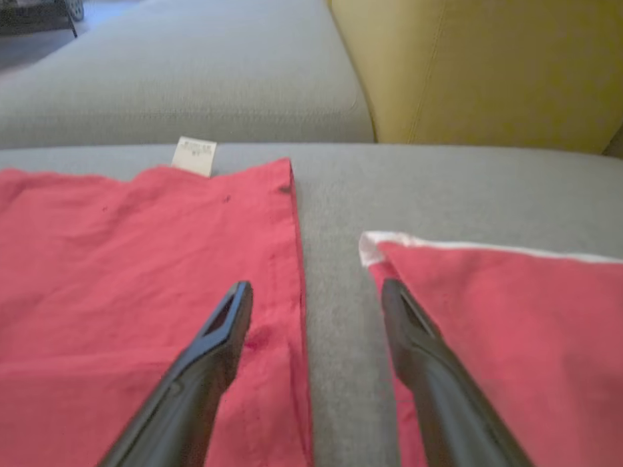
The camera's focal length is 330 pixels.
1. From where this photo was taken, how far away is pixel column 175, row 177? Measure in centimetres. No need to be exact. Write numbers in words.
twenty-two centimetres
2. From where this photo was taken, how far away is pixel column 147, row 354? Measure in centimetres. No need to be exact. Write numbers in words.
twelve centimetres
3. From where this photo was taken, how far away is pixel column 498, row 92? Measure in centimetres. No need to be exact. Write numbers in words.
thirty-nine centimetres
